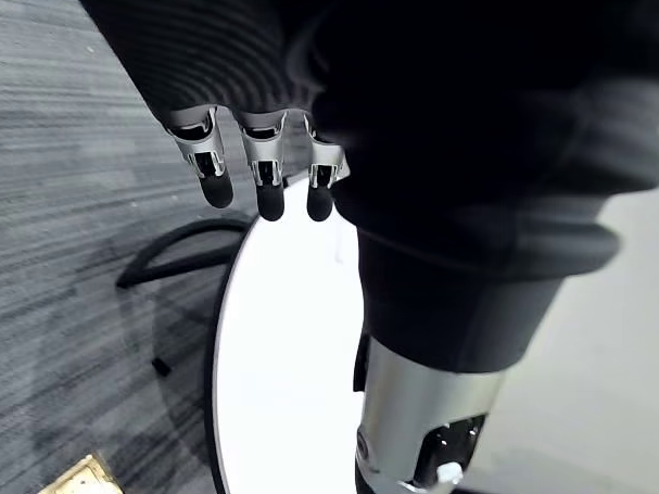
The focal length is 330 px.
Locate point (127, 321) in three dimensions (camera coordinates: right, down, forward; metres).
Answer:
(-0.421, 0.157, 0.685)

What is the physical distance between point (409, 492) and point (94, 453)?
764mm

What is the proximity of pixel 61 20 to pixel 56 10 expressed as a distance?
1.9 centimetres

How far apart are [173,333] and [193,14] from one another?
2.653 feet

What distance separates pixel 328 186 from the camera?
170mm

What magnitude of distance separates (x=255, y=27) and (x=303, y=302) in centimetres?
47.7

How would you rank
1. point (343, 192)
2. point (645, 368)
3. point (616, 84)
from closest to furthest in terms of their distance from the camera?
1. point (616, 84)
2. point (343, 192)
3. point (645, 368)

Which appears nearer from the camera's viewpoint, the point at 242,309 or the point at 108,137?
the point at 242,309

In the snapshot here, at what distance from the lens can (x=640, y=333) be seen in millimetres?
800

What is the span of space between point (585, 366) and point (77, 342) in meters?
1.225

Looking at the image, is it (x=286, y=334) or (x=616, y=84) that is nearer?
(x=616, y=84)

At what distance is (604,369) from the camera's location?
2.836 feet

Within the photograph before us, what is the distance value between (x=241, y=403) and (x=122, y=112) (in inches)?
27.82

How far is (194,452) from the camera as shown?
747 mm

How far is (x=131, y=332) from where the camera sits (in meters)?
0.689

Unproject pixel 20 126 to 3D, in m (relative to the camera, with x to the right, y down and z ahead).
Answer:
(-0.560, -0.218, 0.607)

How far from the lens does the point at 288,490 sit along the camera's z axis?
431 mm

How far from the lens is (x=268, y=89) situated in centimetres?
8.3

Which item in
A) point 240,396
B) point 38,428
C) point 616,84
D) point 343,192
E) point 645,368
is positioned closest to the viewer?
point 616,84

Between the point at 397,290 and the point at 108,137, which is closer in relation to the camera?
the point at 397,290

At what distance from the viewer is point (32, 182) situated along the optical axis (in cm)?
60.6

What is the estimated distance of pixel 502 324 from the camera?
0.186ft

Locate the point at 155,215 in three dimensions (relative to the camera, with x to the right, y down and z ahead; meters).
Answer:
(-0.404, -0.072, 0.773)
